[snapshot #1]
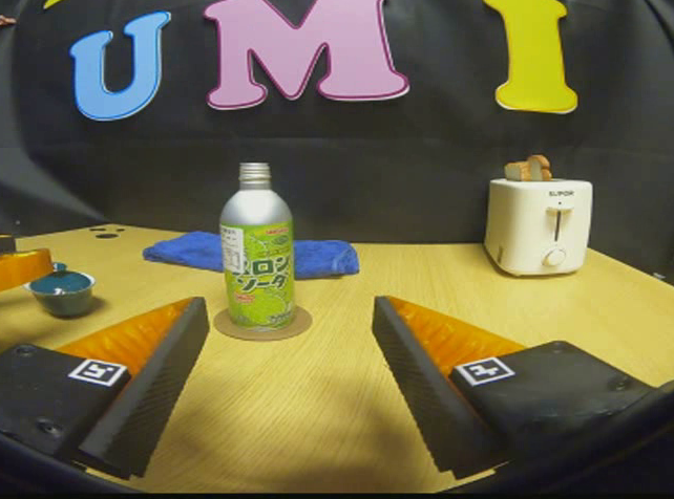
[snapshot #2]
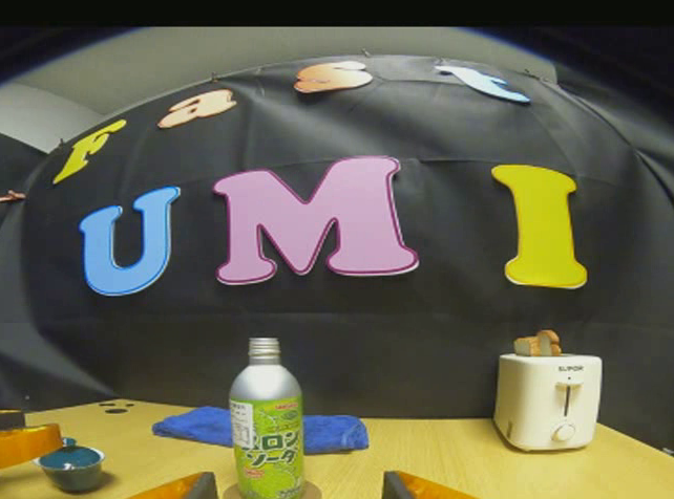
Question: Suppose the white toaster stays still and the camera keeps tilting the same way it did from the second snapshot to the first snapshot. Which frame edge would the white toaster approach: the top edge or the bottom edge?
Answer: the top edge

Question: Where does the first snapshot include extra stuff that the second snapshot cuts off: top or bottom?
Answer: bottom

